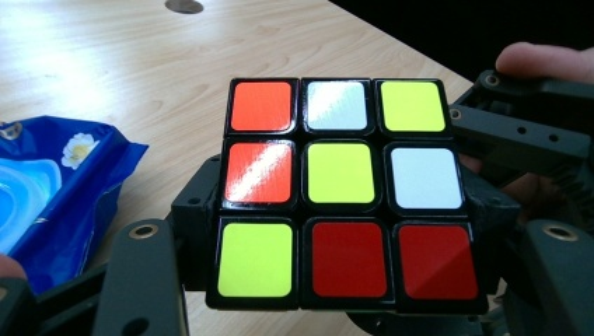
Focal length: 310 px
To pick up the colour cube, how wide is it across?
~0.062 m
